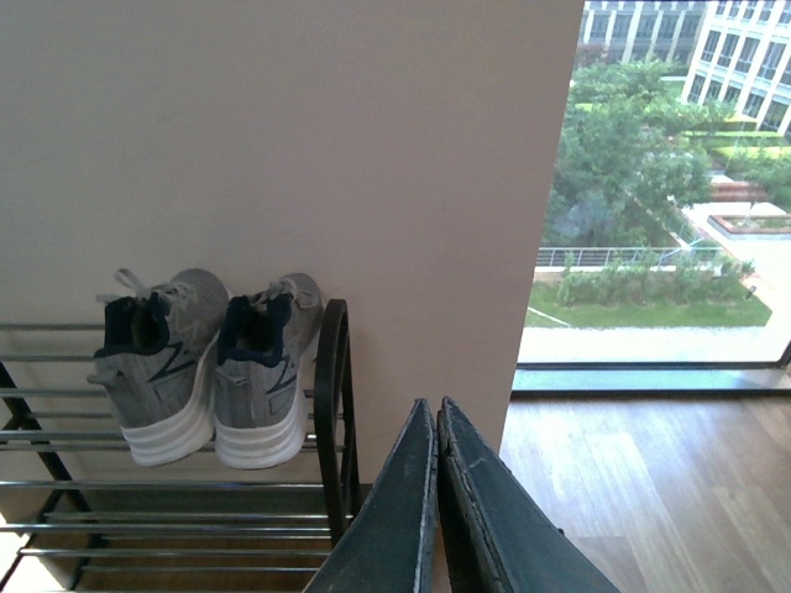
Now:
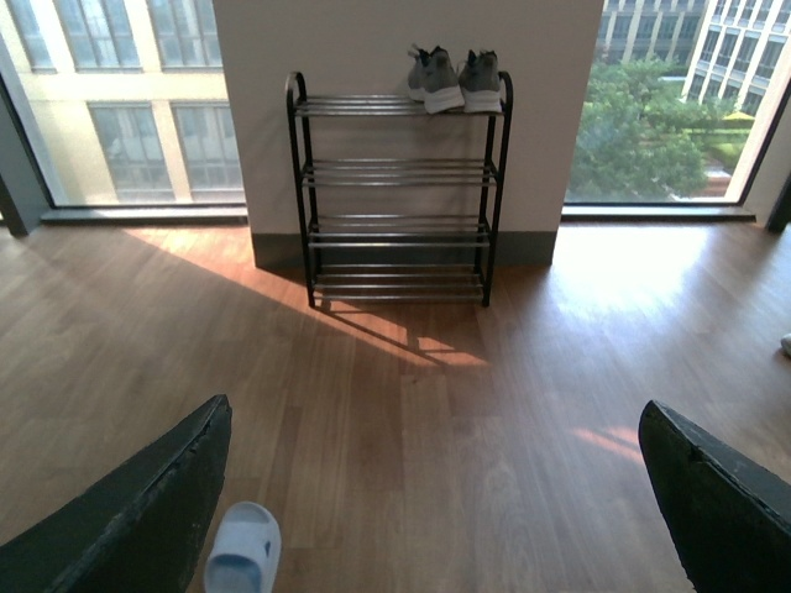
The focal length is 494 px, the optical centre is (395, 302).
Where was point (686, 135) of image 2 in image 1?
[687, 139]
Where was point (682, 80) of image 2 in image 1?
[683, 81]
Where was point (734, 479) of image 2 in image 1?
on the gripper
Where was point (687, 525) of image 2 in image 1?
on the gripper
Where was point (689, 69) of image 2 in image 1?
[689, 70]
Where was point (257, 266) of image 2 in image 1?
hidden
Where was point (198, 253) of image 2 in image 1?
hidden
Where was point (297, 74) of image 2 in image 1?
hidden
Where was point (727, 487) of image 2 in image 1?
on the gripper
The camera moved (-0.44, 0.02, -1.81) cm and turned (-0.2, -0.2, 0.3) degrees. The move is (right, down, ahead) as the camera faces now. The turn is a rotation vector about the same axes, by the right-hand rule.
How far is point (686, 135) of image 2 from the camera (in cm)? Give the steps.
Same point in image 1: (687, 139)
Lens distortion: small
Corrected for the turn = (687, 139) rotated by (0.2, 0.2, -0.3) degrees = (689, 135)
Shift in x = 689 - 686 = 3 px, too small to triangulate
Depth ≈ 174.7 cm
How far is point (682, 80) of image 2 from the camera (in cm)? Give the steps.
Same point in image 1: (683, 81)
Lens distortion: small
Corrected for the turn = (683, 81) rotated by (0.2, 0.2, -0.3) degrees = (685, 77)
Shift in x = 685 - 682 = 3 px, too small to triangulate
Depth ≈ 165.0 cm
